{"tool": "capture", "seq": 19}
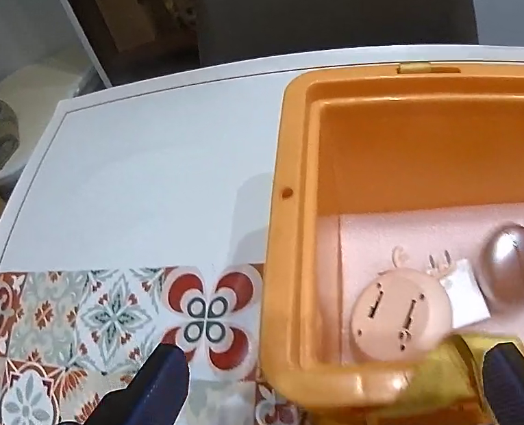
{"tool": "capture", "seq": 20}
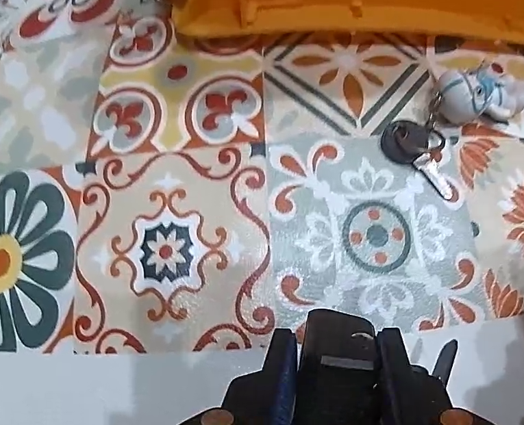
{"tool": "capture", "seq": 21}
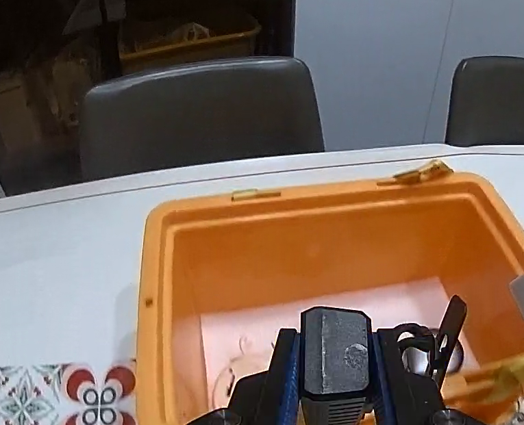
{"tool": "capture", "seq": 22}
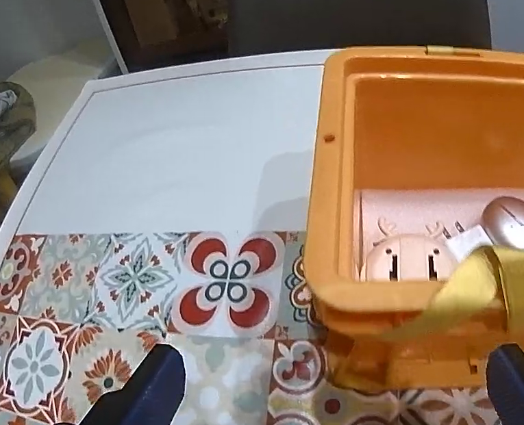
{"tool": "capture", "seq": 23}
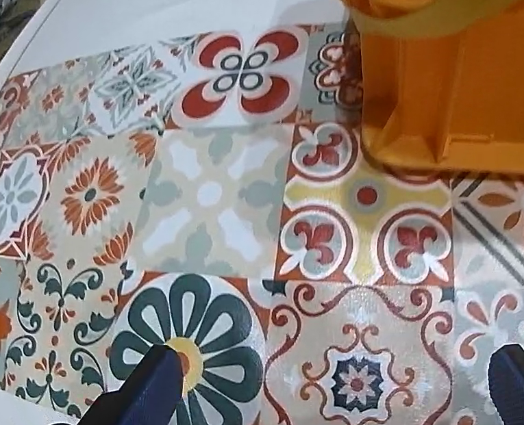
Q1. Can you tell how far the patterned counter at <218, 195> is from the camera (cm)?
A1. From the viewpoint of this photo, the patterned counter at <218, 195> is 24.9 cm away.

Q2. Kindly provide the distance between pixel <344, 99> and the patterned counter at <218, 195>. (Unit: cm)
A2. Pixel <344, 99> and the patterned counter at <218, 195> are 10.0 cm apart.

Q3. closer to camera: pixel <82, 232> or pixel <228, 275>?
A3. When pixel <82, 232> and pixel <228, 275> are compared by distance to the camera, the closer is pixel <228, 275>.

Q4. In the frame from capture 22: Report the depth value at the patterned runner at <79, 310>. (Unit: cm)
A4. The patterned runner at <79, 310> lies at roughly 36.7 cm from the camera.

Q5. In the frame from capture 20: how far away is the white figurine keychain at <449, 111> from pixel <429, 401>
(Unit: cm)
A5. The distance separating pixel <429, 401> and the white figurine keychain at <449, 111> is roughly 15.0 cm.

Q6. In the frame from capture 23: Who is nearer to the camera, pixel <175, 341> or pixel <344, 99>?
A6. Between pixel <175, 341> and pixel <344, 99>, the one closer to the camera is pixel <175, 341>.

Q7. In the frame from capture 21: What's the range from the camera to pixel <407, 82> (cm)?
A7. Looking through the camera, pixel <407, 82> is about 99.2 cm away.

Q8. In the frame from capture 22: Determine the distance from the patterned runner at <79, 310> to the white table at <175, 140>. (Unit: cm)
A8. The white table at <175, 140> lies at a distance from the patterned runner at <79, 310> of about 22.3 cm.

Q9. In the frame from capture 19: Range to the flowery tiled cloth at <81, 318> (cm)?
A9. The flowery tiled cloth at <81, 318> appears at a camera distance of 36.9 cm.

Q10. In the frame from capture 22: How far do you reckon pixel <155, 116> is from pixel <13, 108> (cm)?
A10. In the real scene, pixel <155, 116> and pixel <13, 108> are separated by 85.5 cm, point to point.

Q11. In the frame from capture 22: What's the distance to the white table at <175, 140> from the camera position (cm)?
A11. The white table at <175, 140> lies at roughly 48.6 cm from the camera.

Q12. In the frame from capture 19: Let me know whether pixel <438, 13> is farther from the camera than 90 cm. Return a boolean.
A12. False

